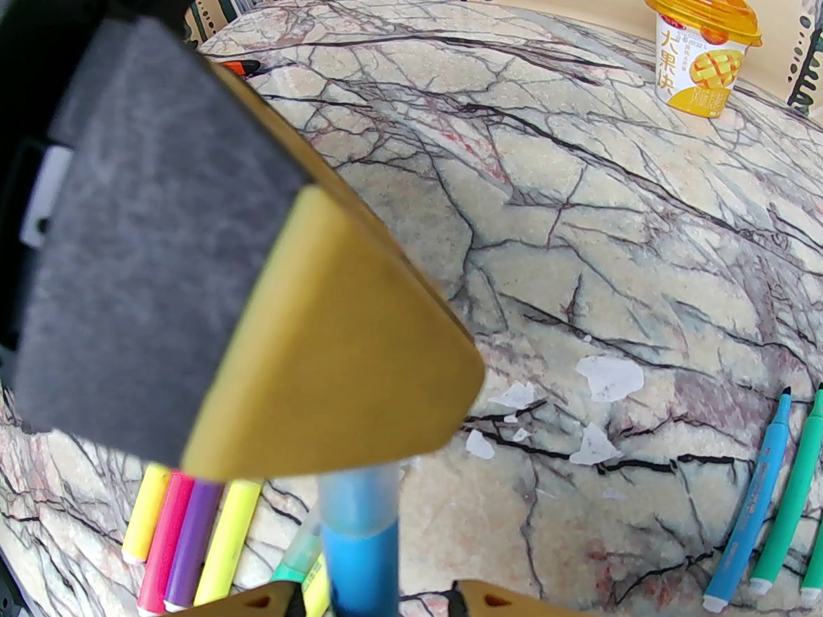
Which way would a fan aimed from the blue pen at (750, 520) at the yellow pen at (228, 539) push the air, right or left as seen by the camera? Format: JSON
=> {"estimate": "left"}
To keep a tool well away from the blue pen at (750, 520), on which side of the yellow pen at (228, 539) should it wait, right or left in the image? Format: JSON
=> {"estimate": "left"}
